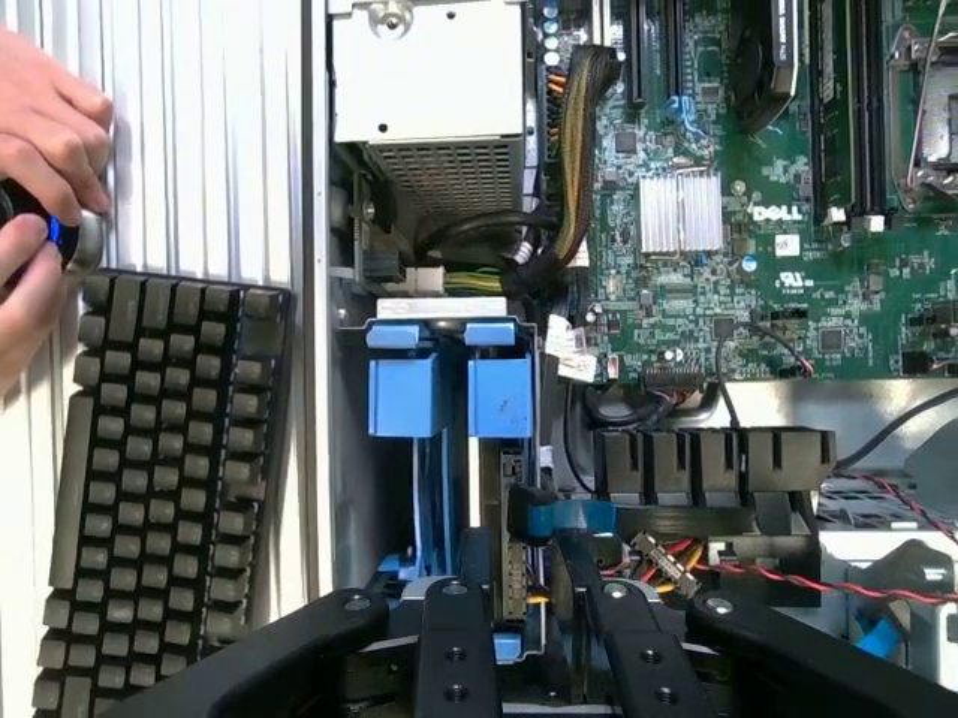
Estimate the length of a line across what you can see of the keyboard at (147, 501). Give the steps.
True size ≈ 12.0 cm
Opposite edges: (61, 491), (260, 516)
Apparent size = √((260 − 61)² + (516 − 491)²) = 201 px
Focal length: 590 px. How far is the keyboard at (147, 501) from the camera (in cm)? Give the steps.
Depth = focal length × true size / apparent size = 590 × 12.0 / 201 = 35.2 cm
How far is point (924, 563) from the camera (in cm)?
19.3
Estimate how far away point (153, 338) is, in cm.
34.2
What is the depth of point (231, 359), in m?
0.34
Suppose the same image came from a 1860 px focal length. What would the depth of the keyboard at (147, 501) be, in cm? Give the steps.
Depth = focal length × true size / apparent size = 1860 × 12.0 / 201 = 111.0 cm
